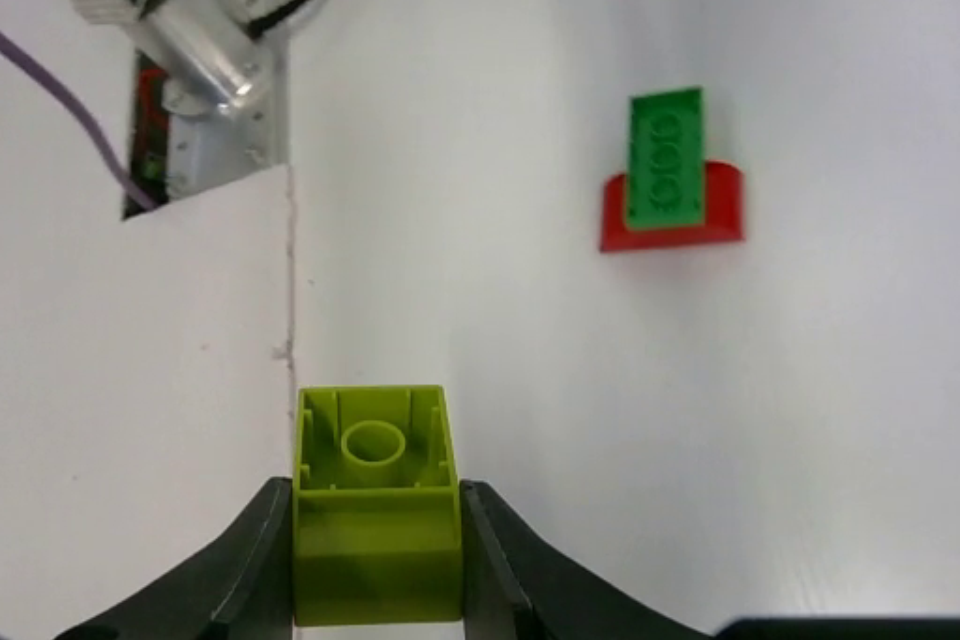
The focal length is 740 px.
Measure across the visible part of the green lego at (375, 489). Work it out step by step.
Physical size ≈ 4.8 cm
Opposite edges: (373, 389), (379, 622)
Size in the image = sqrt((379 - 373)^2 + (622 - 389)^2) = 233 px
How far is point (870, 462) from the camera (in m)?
0.281
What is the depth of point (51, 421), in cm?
46.7
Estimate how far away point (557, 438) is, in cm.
33.5
